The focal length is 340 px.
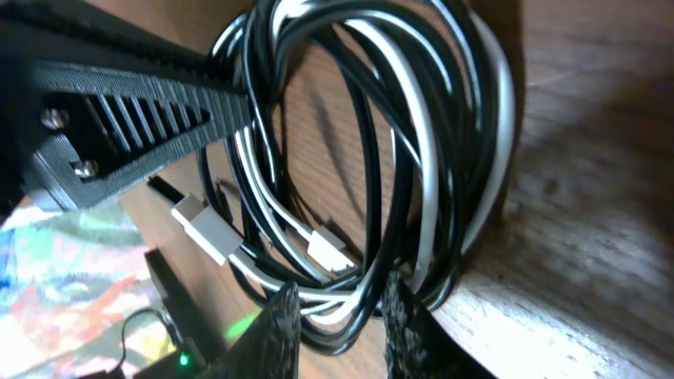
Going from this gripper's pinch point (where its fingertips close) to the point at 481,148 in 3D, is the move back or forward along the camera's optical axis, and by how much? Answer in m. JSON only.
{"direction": "back", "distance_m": 0.018}

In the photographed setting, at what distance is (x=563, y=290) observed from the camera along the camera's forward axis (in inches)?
2.96

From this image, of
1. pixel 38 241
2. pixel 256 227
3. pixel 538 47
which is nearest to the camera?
pixel 538 47

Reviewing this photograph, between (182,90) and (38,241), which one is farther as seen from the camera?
(38,241)

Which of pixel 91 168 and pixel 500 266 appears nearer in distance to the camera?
pixel 500 266

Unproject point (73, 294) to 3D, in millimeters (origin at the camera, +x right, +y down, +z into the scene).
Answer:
(-661, 269, 857)

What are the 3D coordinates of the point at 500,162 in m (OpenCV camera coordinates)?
(0.037, -0.006, 0.075)

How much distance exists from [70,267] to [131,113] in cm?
93.6

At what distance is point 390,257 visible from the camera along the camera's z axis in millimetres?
94

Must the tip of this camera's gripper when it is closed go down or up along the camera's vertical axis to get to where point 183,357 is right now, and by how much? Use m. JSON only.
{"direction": "down", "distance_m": 0.159}

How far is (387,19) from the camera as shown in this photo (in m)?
0.08

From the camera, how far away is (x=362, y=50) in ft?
0.30

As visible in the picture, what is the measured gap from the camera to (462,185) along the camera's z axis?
8.0cm

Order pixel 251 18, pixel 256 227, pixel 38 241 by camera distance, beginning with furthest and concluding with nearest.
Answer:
pixel 38 241 → pixel 256 227 → pixel 251 18

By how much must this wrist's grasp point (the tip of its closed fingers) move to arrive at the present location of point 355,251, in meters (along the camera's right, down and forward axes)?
(0.008, -0.011, 0.035)

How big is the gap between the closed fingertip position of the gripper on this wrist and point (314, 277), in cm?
4.4

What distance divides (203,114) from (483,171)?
99mm

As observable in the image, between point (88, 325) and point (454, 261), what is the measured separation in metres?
1.15

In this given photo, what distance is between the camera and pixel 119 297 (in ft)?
3.11

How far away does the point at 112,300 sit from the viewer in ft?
3.07

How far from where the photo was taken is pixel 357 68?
0.09 meters

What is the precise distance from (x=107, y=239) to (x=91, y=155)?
35.18 inches

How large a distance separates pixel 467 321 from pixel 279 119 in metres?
0.10

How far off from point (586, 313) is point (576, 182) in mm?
30

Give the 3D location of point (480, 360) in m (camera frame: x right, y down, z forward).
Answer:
(0.043, 0.051, 0.100)

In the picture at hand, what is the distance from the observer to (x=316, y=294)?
126 mm

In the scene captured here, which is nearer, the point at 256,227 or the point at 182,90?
the point at 182,90
